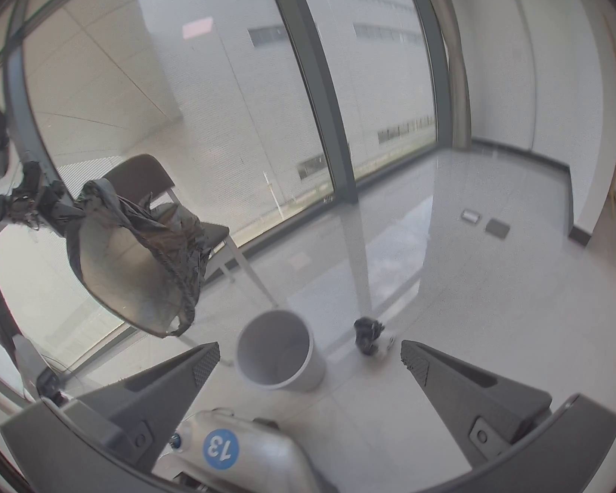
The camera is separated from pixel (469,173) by 1208 mm.
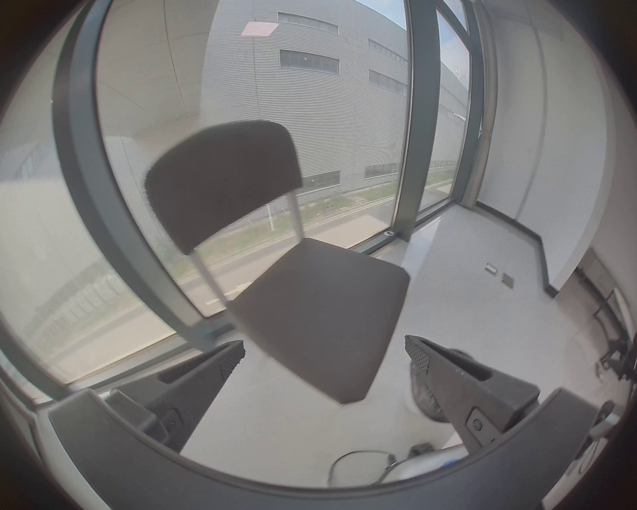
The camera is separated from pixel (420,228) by 1406 mm.
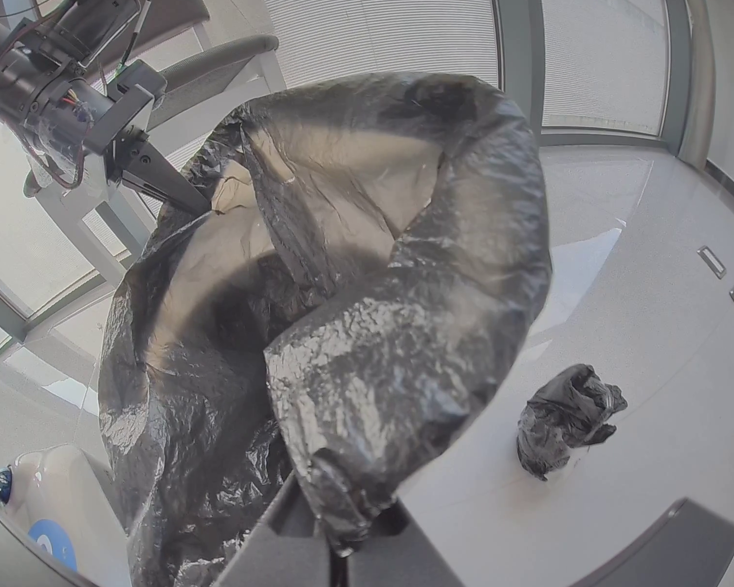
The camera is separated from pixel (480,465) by 275 mm.
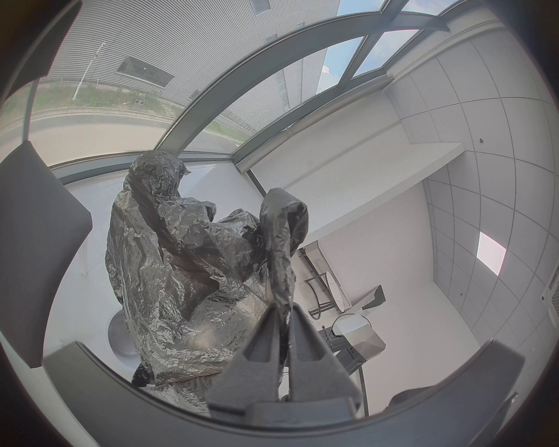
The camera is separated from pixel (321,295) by 2798 mm.
